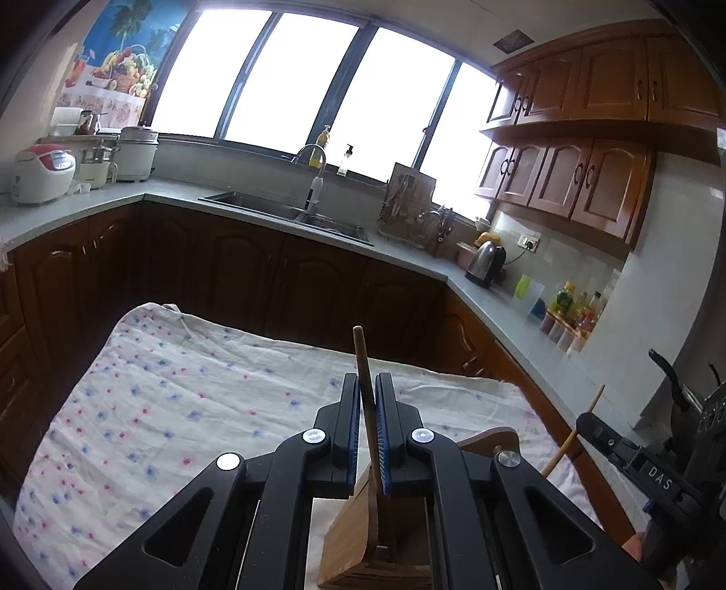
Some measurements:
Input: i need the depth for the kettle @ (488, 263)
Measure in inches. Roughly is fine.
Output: 48 in
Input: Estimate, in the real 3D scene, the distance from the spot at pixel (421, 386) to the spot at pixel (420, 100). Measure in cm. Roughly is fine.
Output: 183 cm
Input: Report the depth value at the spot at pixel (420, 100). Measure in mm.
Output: 1434 mm
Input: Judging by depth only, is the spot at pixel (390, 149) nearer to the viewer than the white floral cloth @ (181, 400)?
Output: no
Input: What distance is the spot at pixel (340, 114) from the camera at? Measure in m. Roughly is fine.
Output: 1.42 m
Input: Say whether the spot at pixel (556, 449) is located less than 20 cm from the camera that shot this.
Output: no
